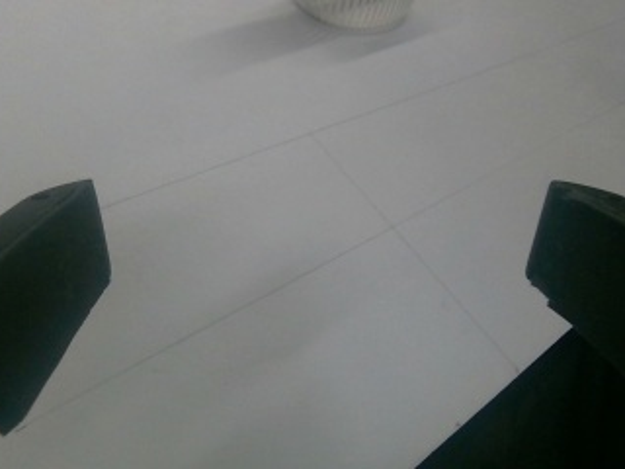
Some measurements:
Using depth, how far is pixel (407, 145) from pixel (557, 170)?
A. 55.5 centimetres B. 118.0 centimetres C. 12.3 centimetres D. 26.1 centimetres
C.
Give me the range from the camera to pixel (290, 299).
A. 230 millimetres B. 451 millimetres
A.
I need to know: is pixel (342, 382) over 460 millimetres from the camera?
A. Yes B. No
B.
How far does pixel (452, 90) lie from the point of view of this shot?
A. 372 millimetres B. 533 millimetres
A.
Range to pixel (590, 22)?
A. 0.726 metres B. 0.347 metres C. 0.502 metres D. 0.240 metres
C.
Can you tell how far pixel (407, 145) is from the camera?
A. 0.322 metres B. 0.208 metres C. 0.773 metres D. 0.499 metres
A.
